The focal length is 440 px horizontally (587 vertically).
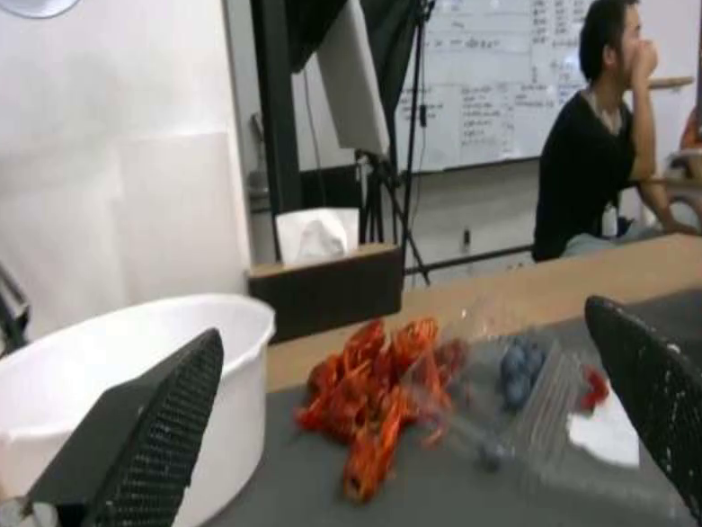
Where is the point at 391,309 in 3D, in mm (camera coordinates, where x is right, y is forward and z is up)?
(62, 663, -53)

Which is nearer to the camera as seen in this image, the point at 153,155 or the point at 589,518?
the point at 589,518

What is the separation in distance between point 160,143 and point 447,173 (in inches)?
98.07

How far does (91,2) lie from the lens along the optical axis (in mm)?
614

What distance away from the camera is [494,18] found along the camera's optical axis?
2615 mm

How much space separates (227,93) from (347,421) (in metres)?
0.45

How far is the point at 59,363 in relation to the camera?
39.8 cm

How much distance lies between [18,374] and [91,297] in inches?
12.39

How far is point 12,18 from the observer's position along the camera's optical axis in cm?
59.5

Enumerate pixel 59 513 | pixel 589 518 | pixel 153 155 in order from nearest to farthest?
pixel 59 513, pixel 589 518, pixel 153 155

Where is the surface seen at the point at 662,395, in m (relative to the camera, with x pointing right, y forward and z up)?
(0.063, 0.086, -0.020)

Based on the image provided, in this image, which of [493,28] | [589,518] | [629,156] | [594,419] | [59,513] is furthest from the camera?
[493,28]

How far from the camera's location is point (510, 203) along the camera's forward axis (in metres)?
3.10

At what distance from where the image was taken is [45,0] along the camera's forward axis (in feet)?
1.24

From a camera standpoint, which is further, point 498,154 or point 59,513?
point 498,154

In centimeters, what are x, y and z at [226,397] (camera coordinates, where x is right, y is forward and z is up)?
(-8.6, 30.5, -7.0)

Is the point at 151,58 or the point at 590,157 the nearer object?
the point at 151,58

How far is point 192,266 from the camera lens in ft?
2.14

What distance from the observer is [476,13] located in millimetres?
2580

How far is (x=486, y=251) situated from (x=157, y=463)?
10.495ft

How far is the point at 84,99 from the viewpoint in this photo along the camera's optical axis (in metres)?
0.62

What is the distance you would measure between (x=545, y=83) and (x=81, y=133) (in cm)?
277.3

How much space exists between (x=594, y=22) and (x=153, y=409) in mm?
2008
